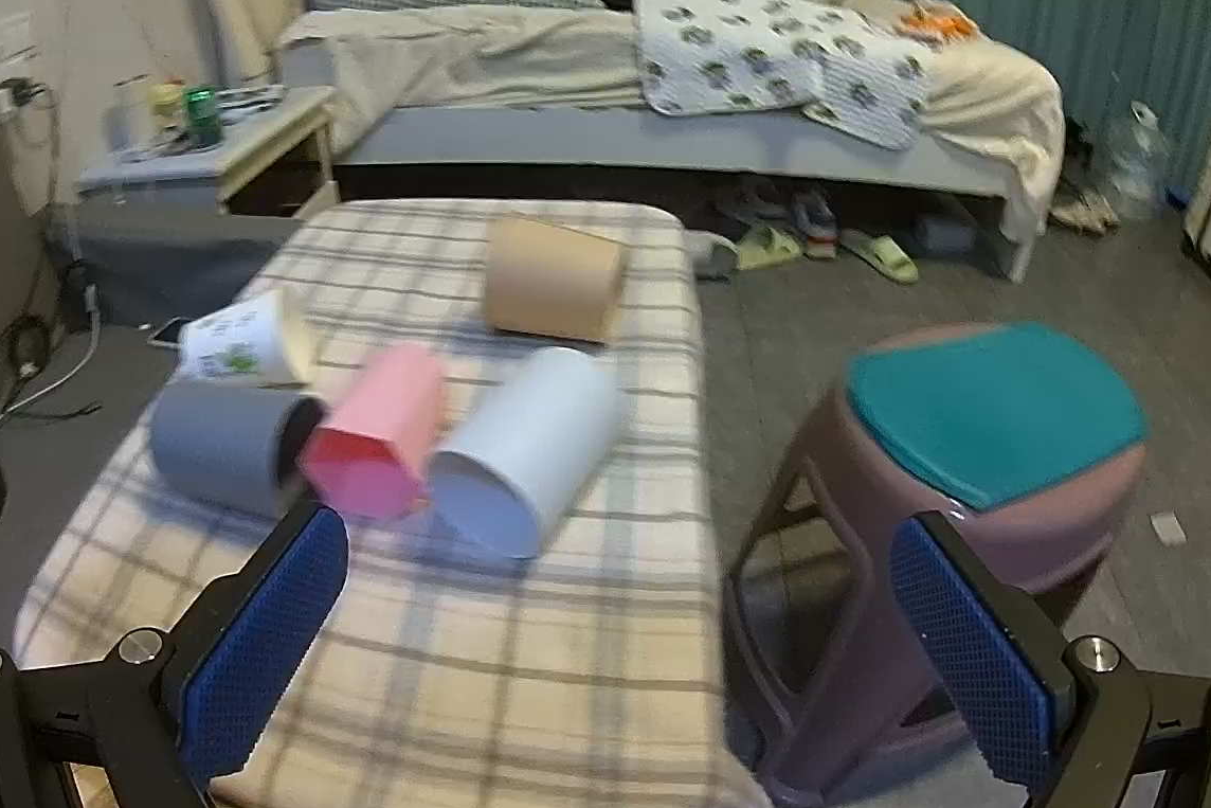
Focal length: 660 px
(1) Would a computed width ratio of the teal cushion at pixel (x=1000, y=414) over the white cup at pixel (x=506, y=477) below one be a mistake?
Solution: yes
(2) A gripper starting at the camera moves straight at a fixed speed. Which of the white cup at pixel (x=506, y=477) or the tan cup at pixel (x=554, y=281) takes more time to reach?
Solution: the tan cup
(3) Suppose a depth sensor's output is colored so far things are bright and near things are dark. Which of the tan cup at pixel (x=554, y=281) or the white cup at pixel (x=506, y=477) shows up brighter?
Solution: the tan cup
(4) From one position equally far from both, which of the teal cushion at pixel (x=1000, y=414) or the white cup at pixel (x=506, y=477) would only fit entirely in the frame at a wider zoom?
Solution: the teal cushion
